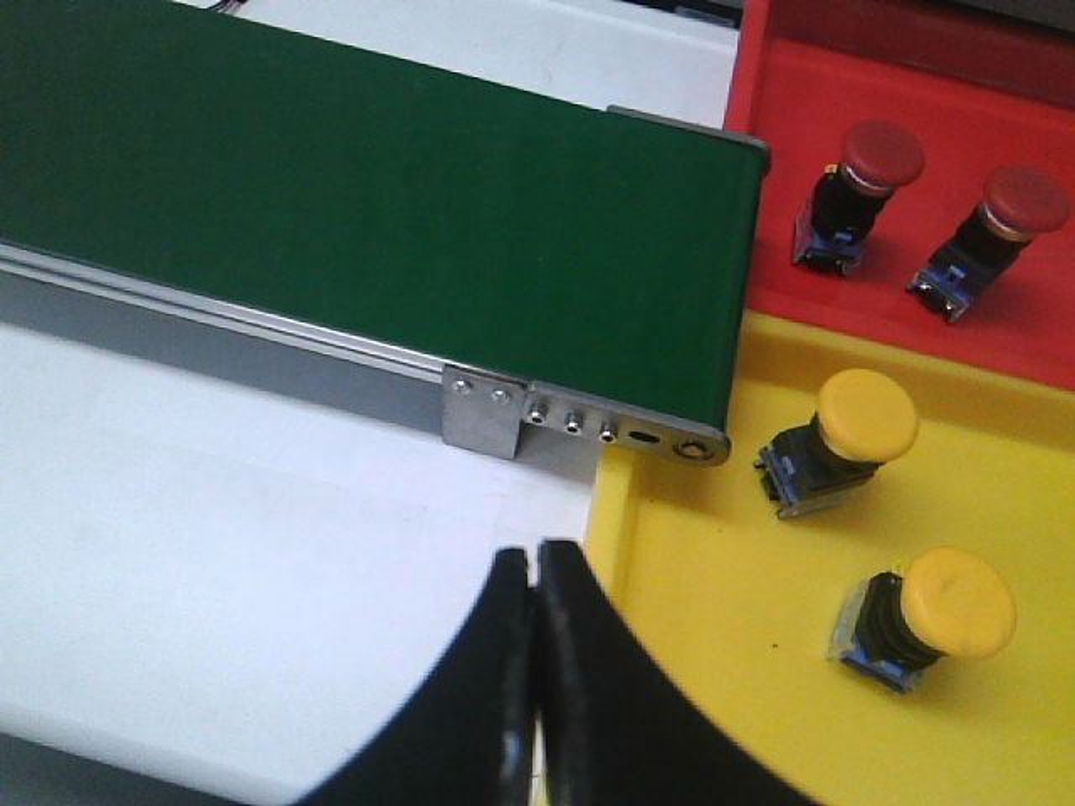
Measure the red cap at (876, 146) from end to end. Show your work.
Actual size ≈ 3.6 cm
Endpoints: (854, 124), (910, 180)
Apparent size = √((910 - 854)² + (180 - 124)²) = 79 px
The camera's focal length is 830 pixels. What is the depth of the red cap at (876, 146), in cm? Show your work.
Depth = focal length × actual size / apparent size = 830 × 3.6 / 79 = 37.8 cm
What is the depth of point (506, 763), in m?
0.068
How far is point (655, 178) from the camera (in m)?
0.363
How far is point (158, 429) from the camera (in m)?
0.362
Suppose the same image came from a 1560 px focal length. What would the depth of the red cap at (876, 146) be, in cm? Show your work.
Depth = focal length × actual size / apparent size = 1560 × 3.6 / 79 = 71.1 cm
